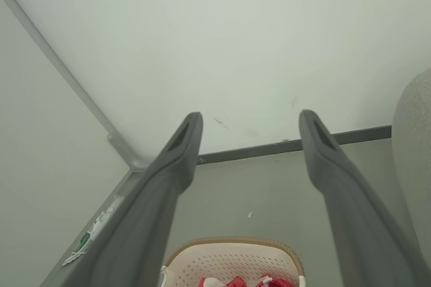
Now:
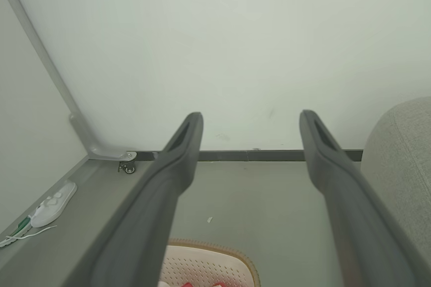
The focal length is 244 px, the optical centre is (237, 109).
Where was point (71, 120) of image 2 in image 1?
[110, 139]
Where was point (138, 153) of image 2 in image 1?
hidden
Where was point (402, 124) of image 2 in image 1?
[425, 94]
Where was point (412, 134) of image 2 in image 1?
out of view
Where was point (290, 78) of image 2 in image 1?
[306, 65]
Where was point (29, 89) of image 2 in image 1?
[69, 118]
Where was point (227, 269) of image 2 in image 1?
[271, 261]
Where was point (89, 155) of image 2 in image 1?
[132, 169]
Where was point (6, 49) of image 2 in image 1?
[43, 86]
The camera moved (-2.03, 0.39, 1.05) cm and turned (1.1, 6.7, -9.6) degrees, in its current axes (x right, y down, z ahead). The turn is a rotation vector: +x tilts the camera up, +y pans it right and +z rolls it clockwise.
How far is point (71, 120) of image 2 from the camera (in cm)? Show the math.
Same point in image 1: (110, 139)
Lens distortion: small
With the camera's turn undone = (110, 139) rotated by (-1.1, -6.7, 9.6) degrees = (67, 120)
Parallax in x = 67 - 71 = -4 px, too small to triangulate
Depth ≈ 84.0 cm
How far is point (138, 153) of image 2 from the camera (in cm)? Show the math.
Same point in image 1: hidden, so can't triangulate
Depth ≈ 91.8 cm
